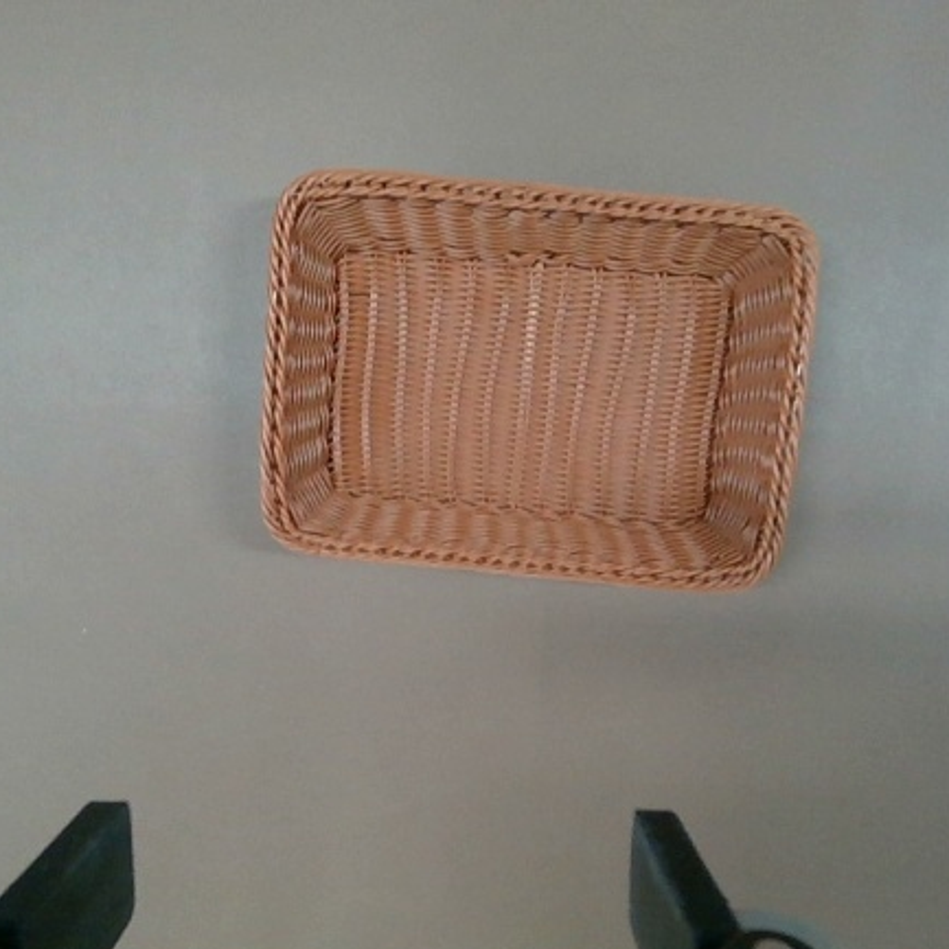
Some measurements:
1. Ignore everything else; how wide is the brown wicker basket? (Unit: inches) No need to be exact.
10 inches
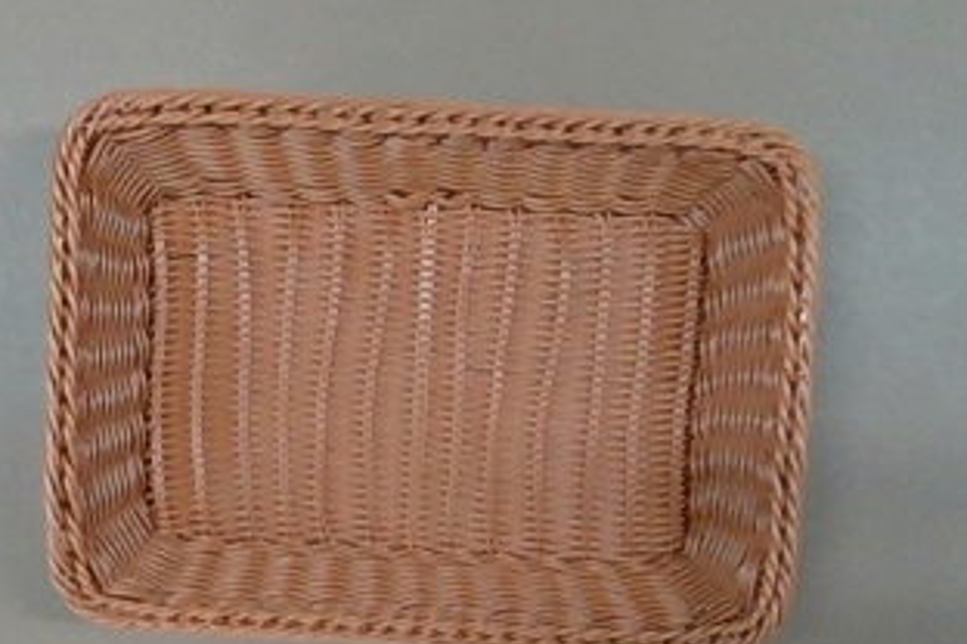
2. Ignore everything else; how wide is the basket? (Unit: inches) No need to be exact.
9 inches
